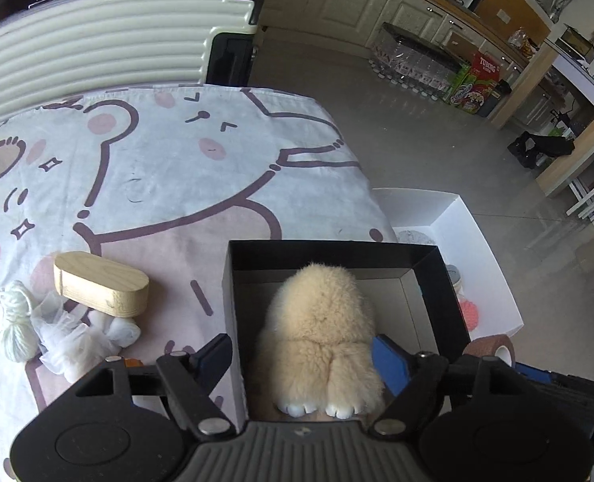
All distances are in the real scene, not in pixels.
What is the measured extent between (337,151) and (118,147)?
30.2 centimetres

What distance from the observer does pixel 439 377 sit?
7.8 centimetres

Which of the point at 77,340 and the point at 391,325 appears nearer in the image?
the point at 77,340

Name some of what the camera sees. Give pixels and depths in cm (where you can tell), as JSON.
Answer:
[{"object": "cream plush bunny", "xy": [323, 330], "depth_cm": 17.5}, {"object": "wooden block", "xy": [103, 283], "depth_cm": 18.6}, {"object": "tape roll", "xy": [492, 344], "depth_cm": 15.2}, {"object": "cream suitcase", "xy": [103, 47]}, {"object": "bear-print cloth", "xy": [163, 159], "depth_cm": 32.1}, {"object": "black box", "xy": [323, 248], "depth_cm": 23.5}]

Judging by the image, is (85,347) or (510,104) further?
(510,104)

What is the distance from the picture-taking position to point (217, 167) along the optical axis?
0.336m

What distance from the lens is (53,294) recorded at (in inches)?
6.57

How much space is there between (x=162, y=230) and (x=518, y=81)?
2.019 meters

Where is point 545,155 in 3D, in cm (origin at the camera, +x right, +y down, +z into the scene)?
(143.9, -55.2, 123.6)

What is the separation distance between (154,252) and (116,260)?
0.038m

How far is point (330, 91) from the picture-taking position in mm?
928

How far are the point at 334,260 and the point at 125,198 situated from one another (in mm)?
225

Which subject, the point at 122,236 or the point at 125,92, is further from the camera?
the point at 125,92

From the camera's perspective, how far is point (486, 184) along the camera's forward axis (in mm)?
933

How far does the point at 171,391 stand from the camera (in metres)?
0.069

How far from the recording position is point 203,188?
312mm

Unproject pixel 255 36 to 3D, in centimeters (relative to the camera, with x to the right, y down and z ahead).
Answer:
(-6.7, -33.4, 39.4)

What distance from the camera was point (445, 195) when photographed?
0.564 metres
